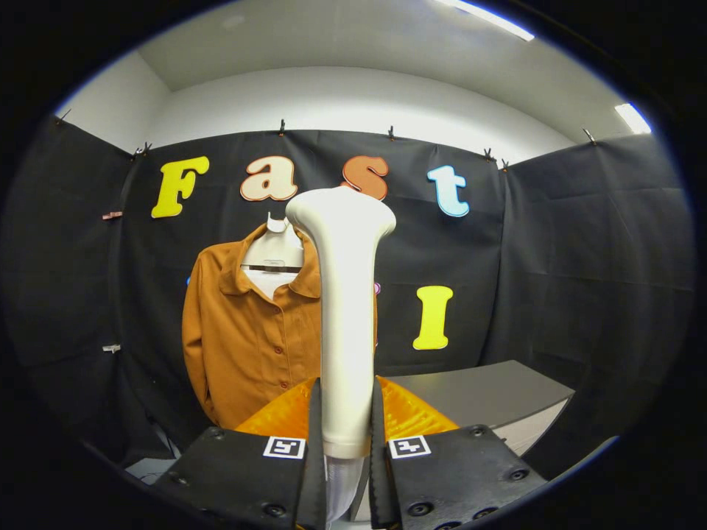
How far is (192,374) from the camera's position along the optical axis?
0.412 m

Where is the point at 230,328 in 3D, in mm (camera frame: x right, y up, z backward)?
(-263, -153, -449)

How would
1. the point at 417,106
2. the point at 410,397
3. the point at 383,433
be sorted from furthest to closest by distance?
the point at 417,106 > the point at 410,397 > the point at 383,433

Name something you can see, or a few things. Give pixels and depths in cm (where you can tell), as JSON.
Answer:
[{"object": "grey table", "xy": [491, 394], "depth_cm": 44.2}, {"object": "white mannequin hanger", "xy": [273, 246]}, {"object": "white garment steamer", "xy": [345, 309], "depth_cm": 12.5}, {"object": "brown button-up shirt", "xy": [248, 338], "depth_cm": 45.6}]

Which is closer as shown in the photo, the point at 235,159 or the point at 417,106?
the point at 235,159

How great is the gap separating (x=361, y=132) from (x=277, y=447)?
1222 mm

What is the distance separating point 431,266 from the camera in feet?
3.219

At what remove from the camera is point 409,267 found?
96.5 centimetres

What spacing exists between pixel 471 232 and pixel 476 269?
0.195m

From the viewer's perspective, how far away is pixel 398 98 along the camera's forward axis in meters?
1.052

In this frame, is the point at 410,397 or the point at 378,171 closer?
the point at 410,397

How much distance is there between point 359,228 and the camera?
0.468 ft

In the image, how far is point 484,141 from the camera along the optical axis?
3.588ft

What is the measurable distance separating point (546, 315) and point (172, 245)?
1619 millimetres

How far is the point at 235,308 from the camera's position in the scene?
0.459 meters

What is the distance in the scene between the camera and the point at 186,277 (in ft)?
2.600

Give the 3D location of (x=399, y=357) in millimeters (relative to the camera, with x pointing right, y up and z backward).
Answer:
(196, -444, -934)

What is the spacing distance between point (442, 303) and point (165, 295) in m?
1.178
